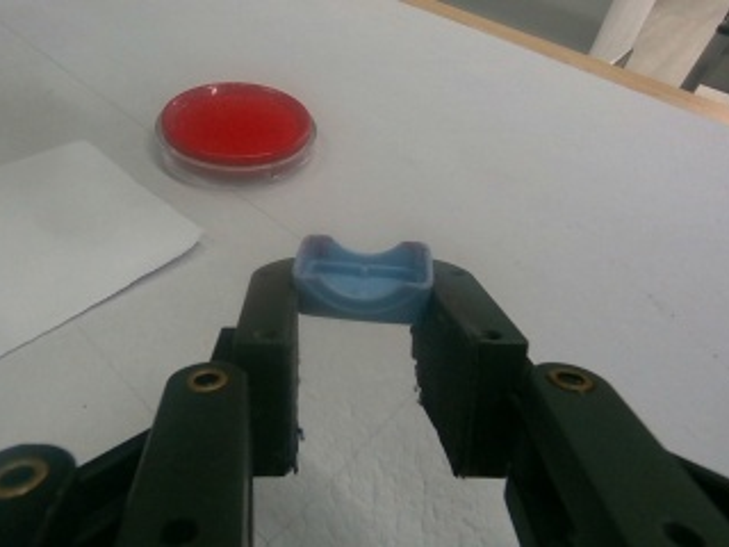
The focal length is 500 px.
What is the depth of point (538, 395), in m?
0.06
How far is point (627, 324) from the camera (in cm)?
19.5
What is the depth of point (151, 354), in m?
0.17
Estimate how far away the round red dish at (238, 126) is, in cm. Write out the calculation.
True size: about 7.5 cm
Edge pixels: (160, 126), (313, 126)
Size in pixels = 313 - 160 = 153 px
Distance from the camera = focal length * true size / size in pixels = 500 * 7.5 / 153 = 24.5 cm
